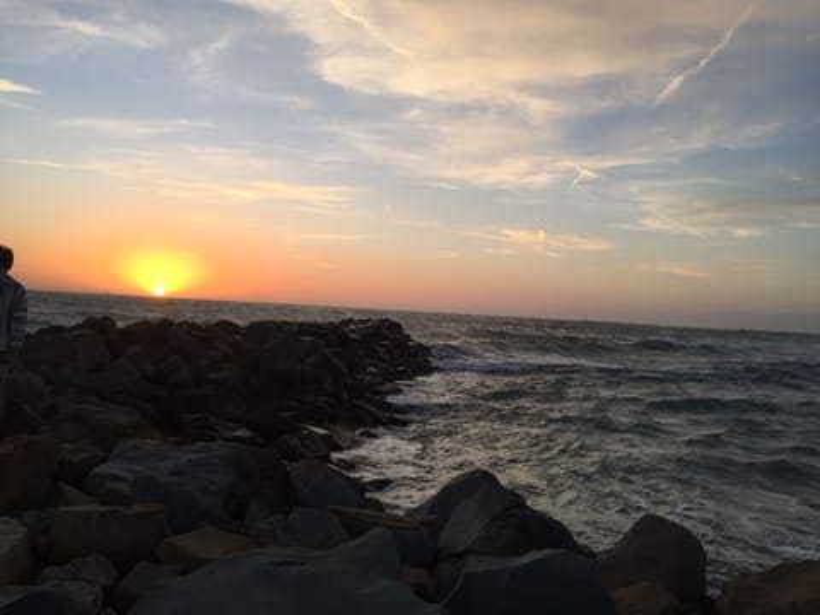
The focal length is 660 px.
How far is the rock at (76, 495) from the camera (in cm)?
478.9
